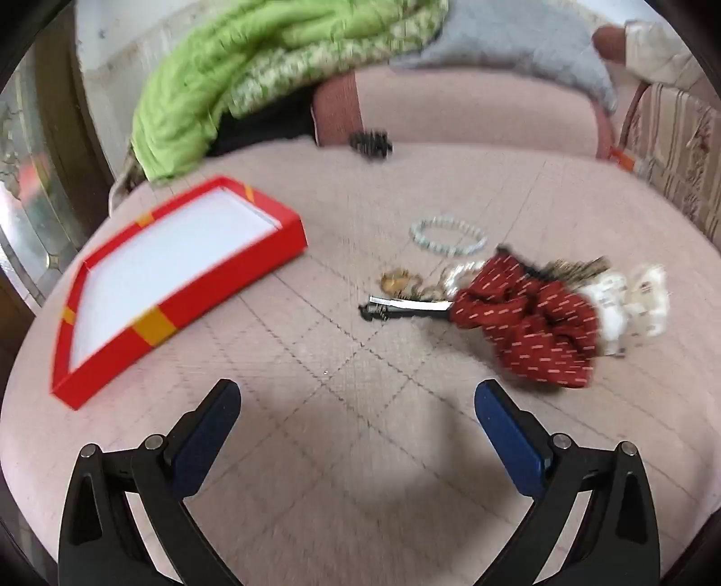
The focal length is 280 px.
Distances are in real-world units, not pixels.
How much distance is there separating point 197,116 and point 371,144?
1.347ft

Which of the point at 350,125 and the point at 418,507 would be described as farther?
the point at 350,125

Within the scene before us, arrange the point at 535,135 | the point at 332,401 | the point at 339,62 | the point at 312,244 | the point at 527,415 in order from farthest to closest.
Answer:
the point at 535,135, the point at 339,62, the point at 312,244, the point at 332,401, the point at 527,415

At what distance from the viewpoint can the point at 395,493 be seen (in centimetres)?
9.2

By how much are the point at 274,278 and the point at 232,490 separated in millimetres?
151

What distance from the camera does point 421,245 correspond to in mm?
223

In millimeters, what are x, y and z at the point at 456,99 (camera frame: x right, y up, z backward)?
(205, 424, -442)

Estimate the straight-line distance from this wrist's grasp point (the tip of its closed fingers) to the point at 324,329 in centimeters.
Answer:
4.3

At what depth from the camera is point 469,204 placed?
0.278 metres

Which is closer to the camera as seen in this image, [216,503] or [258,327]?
[216,503]

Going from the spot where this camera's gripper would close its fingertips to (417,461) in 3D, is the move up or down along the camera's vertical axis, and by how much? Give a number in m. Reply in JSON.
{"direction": "down", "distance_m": 0.033}

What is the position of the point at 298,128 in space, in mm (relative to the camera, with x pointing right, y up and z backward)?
(-137, 392, -531)

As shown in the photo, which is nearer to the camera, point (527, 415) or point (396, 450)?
point (527, 415)

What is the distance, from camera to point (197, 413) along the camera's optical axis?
0.076 meters

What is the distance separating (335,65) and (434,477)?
0.650 m

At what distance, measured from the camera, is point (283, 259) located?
21.4cm

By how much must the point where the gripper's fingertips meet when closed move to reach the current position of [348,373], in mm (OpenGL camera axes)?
(-5, -2, -10)

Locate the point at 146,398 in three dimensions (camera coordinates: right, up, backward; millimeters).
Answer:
(-131, -60, -126)

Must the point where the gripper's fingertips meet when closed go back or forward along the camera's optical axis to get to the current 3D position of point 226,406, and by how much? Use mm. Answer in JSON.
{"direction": "back", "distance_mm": 39}

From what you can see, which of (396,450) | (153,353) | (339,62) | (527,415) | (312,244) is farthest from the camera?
(339,62)

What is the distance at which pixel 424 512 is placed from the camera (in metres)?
0.084

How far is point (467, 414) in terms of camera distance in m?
0.115

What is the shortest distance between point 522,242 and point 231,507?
28.7 centimetres

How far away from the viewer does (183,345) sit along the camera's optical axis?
0.521ft

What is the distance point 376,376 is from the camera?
0.450ft

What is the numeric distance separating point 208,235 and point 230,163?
0.333m

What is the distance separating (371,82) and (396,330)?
54.7 centimetres
